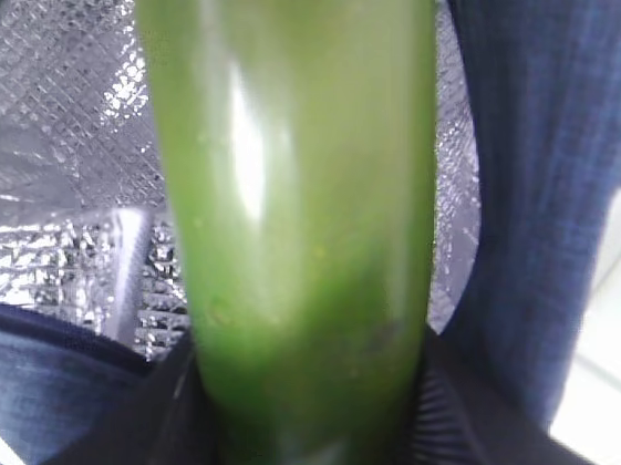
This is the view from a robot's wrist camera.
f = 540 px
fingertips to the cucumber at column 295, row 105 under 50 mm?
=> Nope
